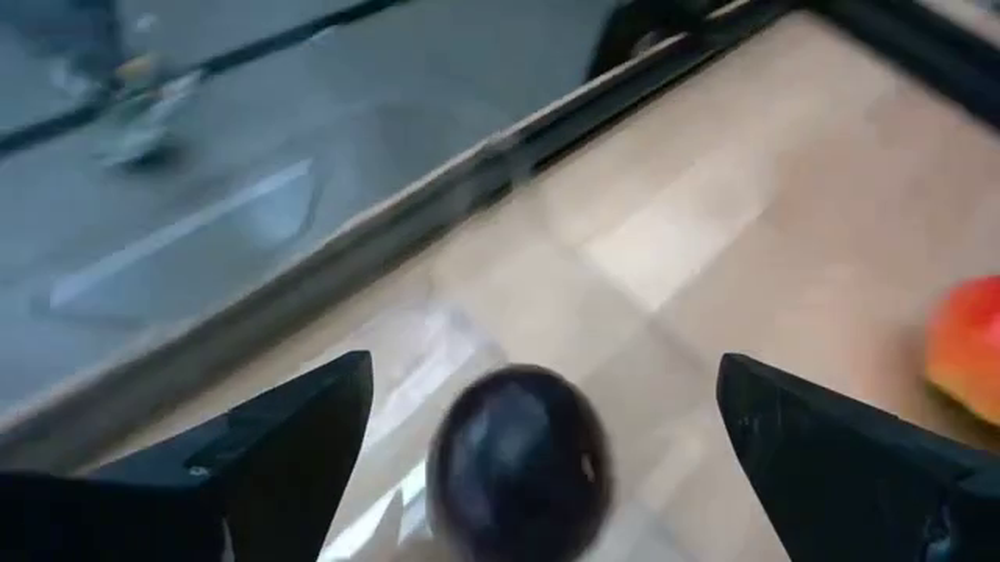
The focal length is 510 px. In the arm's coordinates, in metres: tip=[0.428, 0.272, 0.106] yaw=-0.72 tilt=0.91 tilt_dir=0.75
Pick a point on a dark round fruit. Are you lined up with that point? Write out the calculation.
Dark round fruit: at (519, 465)
Going straight down, the gripper lands at: (516, 438)
Gap right in the picture ≈ 0.001 m
Gap up in the picture ≈ -0.009 m
Picture right, in the arm's axes = (cos(yaw), sin(yaw)) = (cos(-0.72), sin(-0.72)) = (0.752, -0.659)
Picture up, in the arm's axes = (-sin(yaw), cos(yaw)) = (0.659, 0.752)
Move = gap right × picture right + gap up × picture up = 0.001 × (0.752, -0.659) + (-0.009) × (0.659, 0.752) = (-0.005, -0.007) m
New position = tip + move = (0.428, 0.272) + (-0.005, -0.007) = (0.423, 0.265) m
Length of the move = √((-0.005)² + (-0.007)²) = 0.009 m
Lined up (within 0.02 m)? 0.009 < 0.02, so yes
